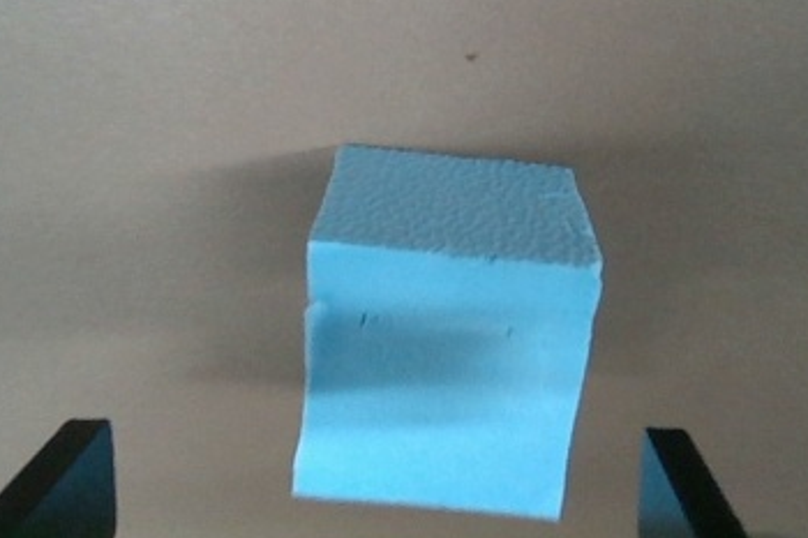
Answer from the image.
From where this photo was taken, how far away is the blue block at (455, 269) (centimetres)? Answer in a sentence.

In camera coordinates, the blue block at (455, 269) has a depth of 17.1 centimetres.

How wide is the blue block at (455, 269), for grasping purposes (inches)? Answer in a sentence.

Width-wise, the blue block at (455, 269) comes in at 2.2 inches.

